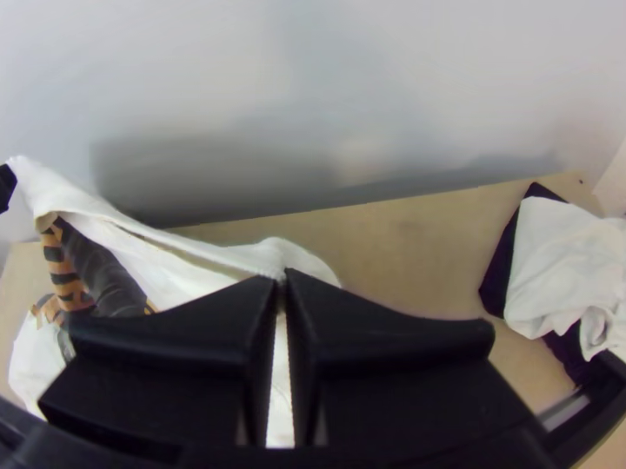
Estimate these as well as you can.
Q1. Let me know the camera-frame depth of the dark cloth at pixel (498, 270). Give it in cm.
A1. 26.2 centimetres

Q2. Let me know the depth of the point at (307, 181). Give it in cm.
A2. 39.1 centimetres

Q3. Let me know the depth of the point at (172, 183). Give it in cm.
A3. 37.3 centimetres

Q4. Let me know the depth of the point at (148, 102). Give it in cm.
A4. 26.2 centimetres

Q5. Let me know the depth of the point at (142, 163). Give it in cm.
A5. 33.7 centimetres

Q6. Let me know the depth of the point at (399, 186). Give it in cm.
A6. 41.6 centimetres

